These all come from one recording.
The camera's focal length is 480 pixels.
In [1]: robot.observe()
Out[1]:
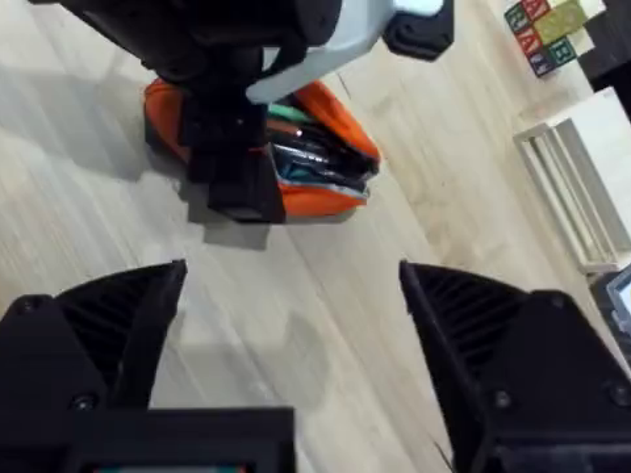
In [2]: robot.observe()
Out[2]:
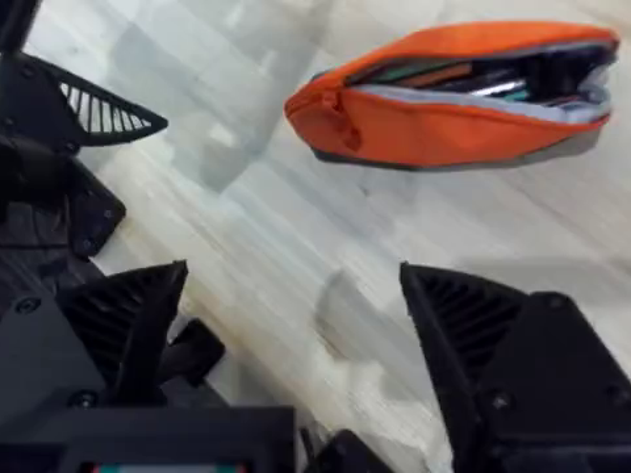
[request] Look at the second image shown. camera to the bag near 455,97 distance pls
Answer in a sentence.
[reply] The distance between the camera and the bag near 455,97 comes out to 324 mm.
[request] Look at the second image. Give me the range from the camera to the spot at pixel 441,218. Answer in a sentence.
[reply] The spot at pixel 441,218 lies at roughly 407 mm from the camera.
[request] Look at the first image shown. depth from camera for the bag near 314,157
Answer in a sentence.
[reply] Looking through the camera, the bag near 314,157 is about 433 mm away.
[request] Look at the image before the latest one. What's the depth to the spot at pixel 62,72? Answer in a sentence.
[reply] The camera sees the spot at pixel 62,72 at a depth of 424 mm.
